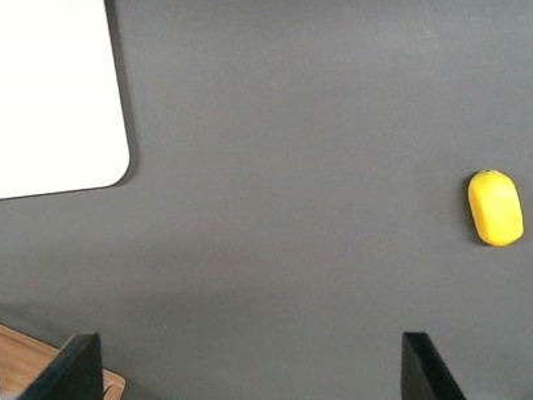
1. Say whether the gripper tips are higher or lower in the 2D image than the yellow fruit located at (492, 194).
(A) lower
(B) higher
(A)
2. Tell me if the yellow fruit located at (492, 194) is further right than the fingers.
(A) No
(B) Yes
(B)
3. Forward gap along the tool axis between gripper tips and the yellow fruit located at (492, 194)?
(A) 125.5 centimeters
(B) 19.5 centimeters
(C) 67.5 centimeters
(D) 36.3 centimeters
(D)
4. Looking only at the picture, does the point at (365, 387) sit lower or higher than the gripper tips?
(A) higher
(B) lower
(B)
